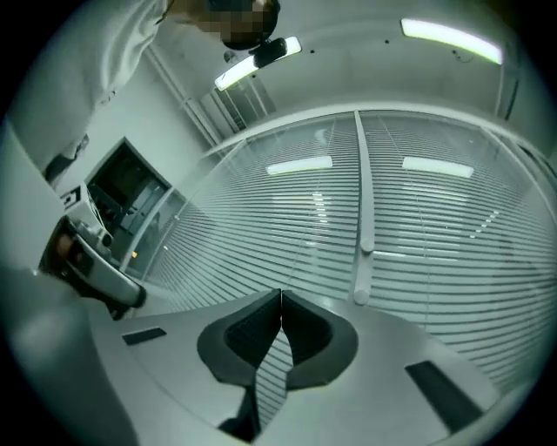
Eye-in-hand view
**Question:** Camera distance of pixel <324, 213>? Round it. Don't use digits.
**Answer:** forty-three centimetres

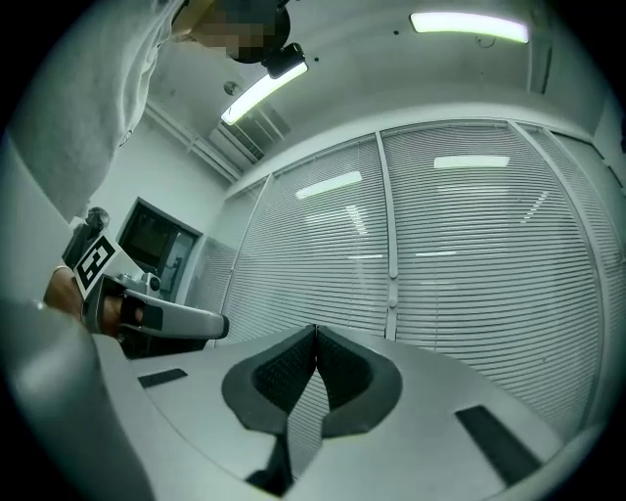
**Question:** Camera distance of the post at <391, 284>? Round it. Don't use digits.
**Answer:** fifty-one centimetres

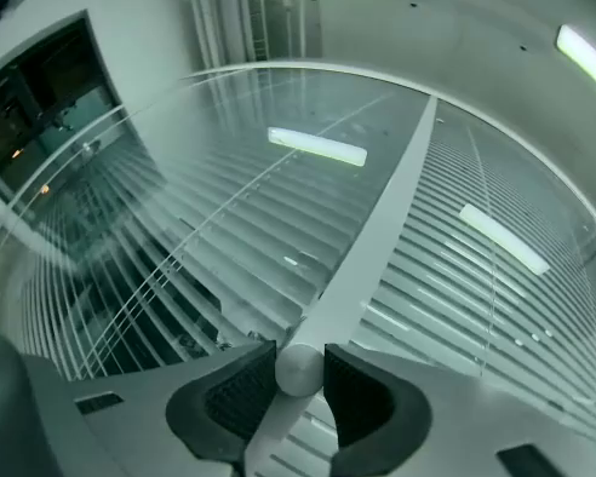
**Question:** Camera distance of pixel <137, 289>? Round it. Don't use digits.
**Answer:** seventeen centimetres

